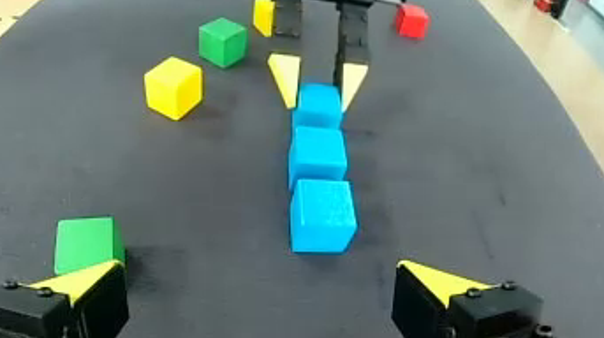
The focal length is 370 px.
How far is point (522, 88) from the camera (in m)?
0.371
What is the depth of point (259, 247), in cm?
20.1
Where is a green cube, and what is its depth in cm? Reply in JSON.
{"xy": [220, 36], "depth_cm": 30.2}
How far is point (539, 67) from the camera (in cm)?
217.1
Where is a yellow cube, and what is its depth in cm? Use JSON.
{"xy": [175, 83], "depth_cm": 24.8}
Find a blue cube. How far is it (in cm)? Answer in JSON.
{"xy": [323, 215], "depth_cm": 18.6}
